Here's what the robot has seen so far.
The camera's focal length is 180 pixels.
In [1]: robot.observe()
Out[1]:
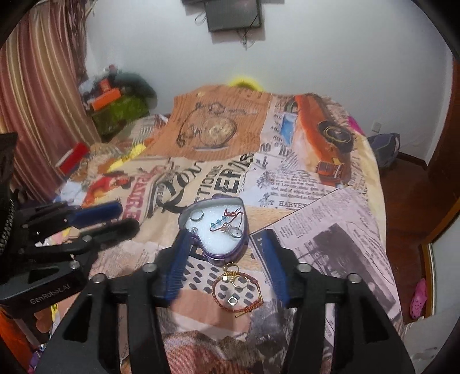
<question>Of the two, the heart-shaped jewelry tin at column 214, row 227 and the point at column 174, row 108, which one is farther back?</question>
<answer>The point at column 174, row 108.</answer>
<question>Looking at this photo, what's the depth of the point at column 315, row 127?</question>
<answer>56.0 cm.</answer>
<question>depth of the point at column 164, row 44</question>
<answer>108.8 cm.</answer>
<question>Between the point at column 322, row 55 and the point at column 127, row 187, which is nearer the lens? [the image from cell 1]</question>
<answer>The point at column 127, row 187.</answer>
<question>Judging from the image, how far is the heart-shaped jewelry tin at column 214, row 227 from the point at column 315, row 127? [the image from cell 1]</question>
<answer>54.6 cm.</answer>
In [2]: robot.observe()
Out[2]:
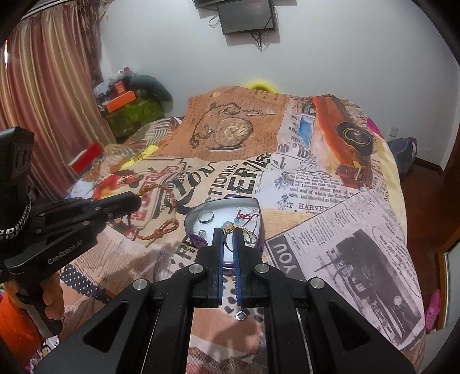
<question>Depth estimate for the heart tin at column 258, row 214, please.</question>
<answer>21.2 cm.</answer>
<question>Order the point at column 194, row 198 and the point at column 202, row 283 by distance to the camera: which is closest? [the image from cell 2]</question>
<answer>The point at column 202, row 283.</answer>
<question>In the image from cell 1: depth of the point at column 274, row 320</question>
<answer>15.9 cm.</answer>
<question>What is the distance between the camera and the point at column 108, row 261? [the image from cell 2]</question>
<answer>22.3 cm.</answer>
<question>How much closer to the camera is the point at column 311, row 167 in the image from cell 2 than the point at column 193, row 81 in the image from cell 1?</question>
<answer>95.4 cm.</answer>
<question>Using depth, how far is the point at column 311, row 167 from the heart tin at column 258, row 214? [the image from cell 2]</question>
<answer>25.0 cm.</answer>
